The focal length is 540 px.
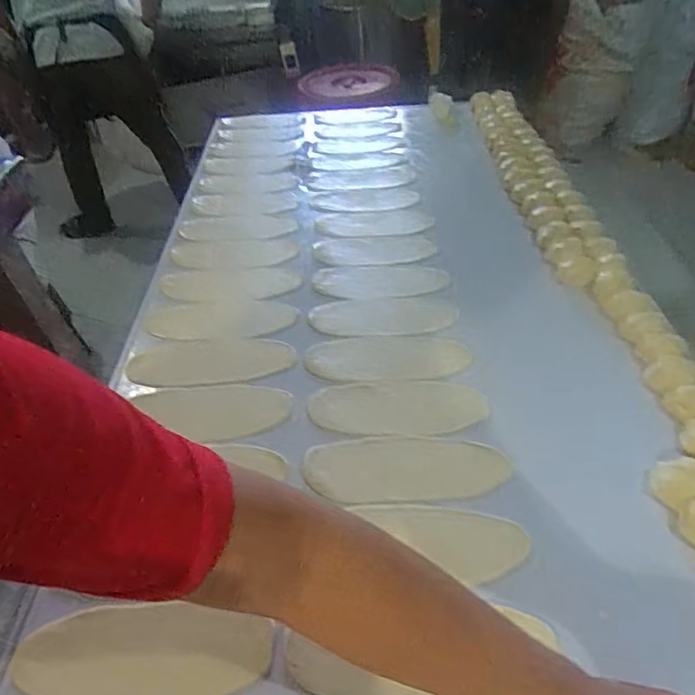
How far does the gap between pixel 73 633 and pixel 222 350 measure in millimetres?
399

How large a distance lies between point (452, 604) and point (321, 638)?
0.092m

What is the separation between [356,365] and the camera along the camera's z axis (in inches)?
30.00

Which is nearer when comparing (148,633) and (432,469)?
(148,633)

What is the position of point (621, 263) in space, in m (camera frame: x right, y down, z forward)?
(0.436, -0.133, 0.858)

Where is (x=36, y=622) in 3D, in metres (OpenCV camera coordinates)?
(-0.292, 0.258, 0.506)

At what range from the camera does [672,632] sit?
49.0cm

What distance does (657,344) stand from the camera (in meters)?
0.710

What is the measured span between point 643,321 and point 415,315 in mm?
321

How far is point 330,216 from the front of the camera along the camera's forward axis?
106.5 cm

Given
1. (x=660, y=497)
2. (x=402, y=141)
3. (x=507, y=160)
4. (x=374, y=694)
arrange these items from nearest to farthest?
1. (x=374, y=694)
2. (x=660, y=497)
3. (x=507, y=160)
4. (x=402, y=141)

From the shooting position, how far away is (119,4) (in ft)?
7.283

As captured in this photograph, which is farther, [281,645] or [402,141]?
[402,141]

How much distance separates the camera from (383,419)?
68.0cm

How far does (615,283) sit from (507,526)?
452 mm

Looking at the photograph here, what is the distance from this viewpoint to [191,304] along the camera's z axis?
88.3 centimetres

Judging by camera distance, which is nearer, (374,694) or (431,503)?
(374,694)

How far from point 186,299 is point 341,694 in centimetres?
63.2

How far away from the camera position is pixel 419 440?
0.657 m

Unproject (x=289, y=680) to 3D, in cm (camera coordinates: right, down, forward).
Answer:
(-5.1, 29.2, 47.2)

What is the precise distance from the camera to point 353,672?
1.547 ft

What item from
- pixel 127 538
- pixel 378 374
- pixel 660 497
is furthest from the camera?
pixel 378 374

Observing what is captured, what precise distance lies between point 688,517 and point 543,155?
0.824m
